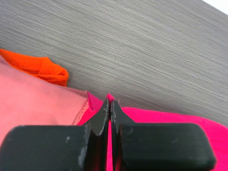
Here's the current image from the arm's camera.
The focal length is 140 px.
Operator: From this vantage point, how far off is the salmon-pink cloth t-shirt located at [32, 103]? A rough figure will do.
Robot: Roughly 17cm.
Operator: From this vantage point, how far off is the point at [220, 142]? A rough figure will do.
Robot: Roughly 30cm.
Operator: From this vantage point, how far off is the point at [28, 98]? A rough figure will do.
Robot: Roughly 17cm.
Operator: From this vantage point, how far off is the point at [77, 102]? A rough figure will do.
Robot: Roughly 19cm.
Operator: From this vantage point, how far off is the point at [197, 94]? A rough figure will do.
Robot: Roughly 31cm.
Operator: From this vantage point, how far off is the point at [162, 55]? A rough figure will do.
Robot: Roughly 29cm.
